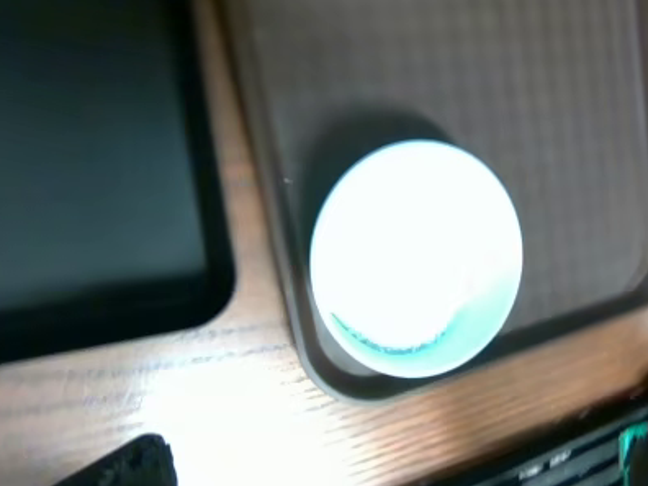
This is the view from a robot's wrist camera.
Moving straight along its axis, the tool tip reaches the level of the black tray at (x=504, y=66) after 287 millimeters.
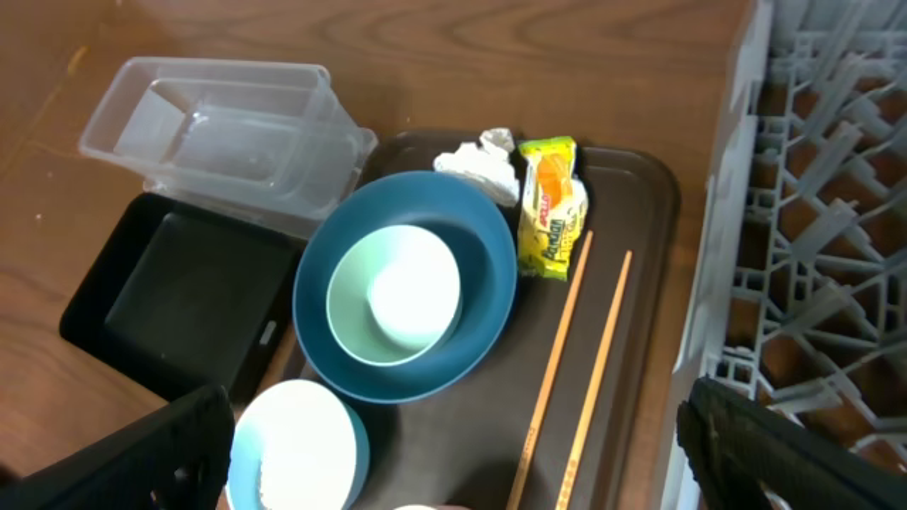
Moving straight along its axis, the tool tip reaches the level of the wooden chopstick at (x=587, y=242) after 284 millimeters.
